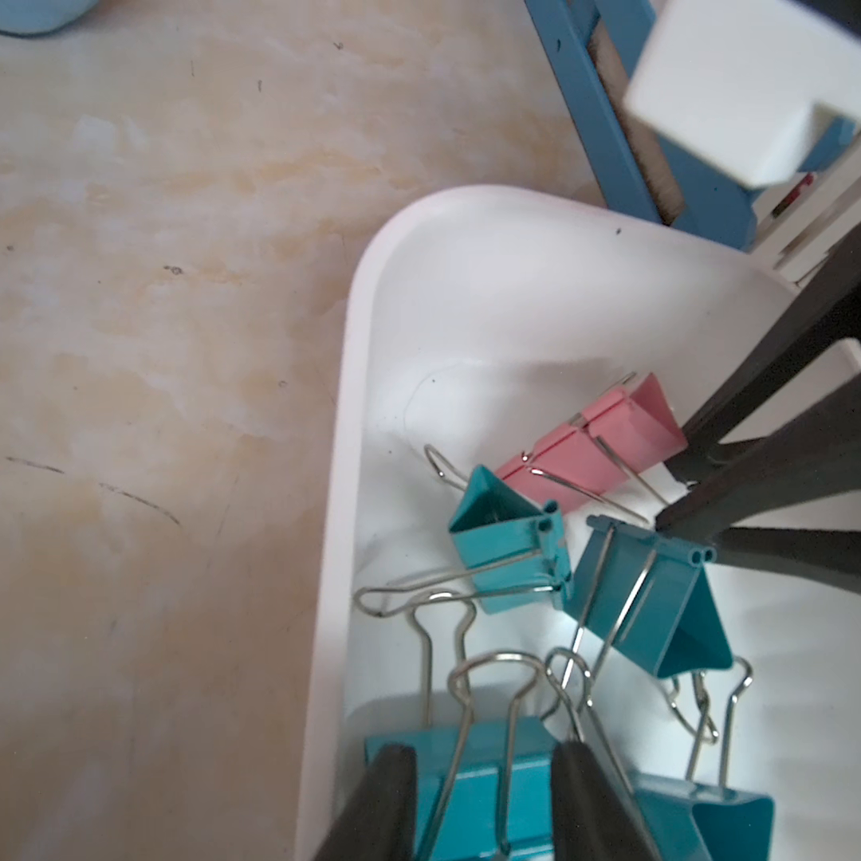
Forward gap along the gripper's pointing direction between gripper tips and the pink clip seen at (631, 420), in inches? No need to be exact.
Approx. 3 in
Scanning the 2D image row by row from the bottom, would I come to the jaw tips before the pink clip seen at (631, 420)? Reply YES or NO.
YES
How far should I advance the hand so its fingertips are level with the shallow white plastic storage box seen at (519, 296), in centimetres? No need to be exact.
Approx. 12 cm
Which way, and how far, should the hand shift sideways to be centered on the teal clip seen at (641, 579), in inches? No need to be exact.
Right: 2 in
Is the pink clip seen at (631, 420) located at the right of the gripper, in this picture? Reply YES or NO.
YES
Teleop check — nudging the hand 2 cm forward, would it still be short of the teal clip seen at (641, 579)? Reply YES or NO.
YES
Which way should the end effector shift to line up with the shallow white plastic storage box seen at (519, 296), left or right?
Right
